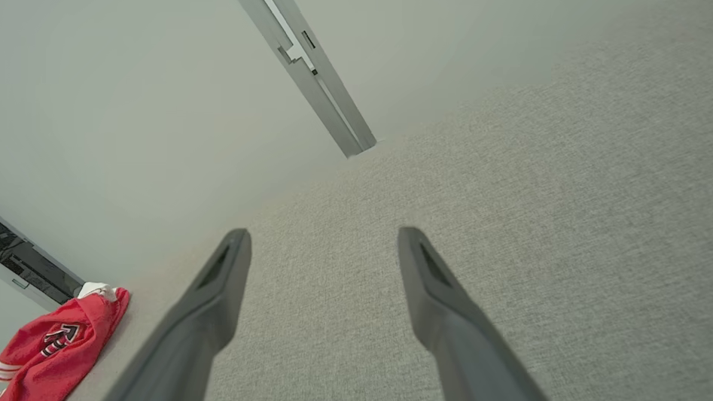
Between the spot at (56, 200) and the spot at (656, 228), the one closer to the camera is the spot at (656, 228).
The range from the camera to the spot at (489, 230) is 26.8 centimeters.
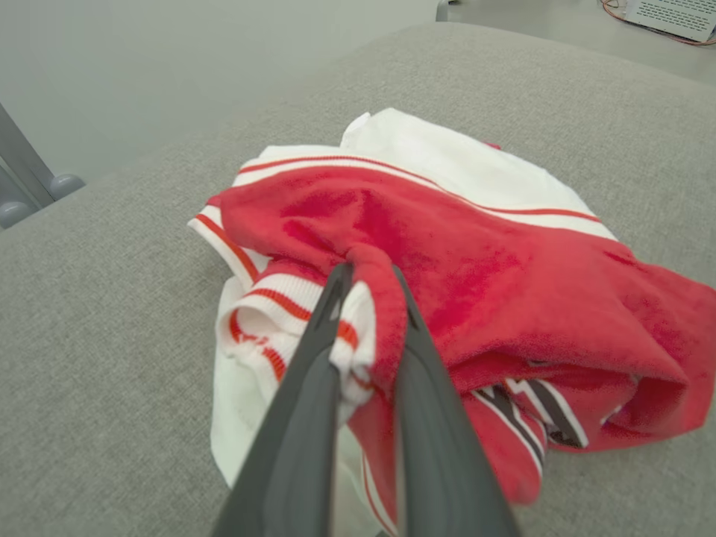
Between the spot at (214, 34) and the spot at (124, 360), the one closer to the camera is the spot at (124, 360).
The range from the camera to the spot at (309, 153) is 13.4 centimeters.
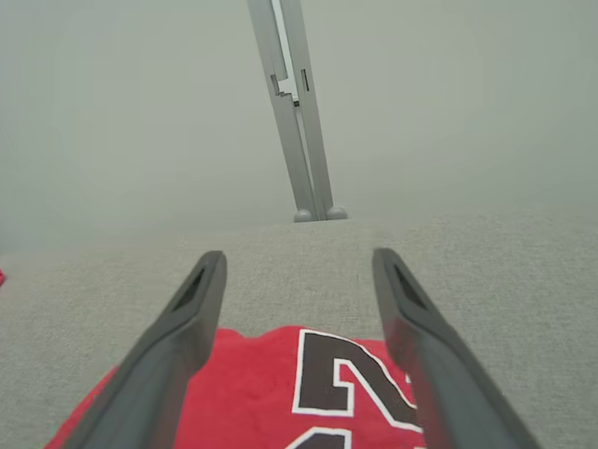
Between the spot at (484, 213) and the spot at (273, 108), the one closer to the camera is the spot at (484, 213).
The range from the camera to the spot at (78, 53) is 68.6 centimeters.
